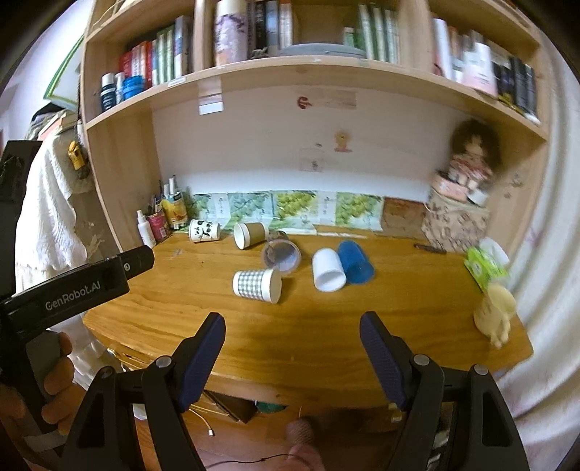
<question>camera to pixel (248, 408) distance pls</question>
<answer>Roughly 0.789 meters from the viewpoint.</answer>
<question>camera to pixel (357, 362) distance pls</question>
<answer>Roughly 0.337 meters from the viewpoint.</answer>
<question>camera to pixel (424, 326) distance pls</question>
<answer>Roughly 0.382 meters from the viewpoint.</answer>
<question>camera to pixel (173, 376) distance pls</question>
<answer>Roughly 0.066 meters from the viewpoint.</answer>
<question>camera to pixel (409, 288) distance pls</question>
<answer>Roughly 0.470 meters from the viewpoint.</answer>
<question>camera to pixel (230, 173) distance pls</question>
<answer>Roughly 0.676 meters from the viewpoint.</answer>
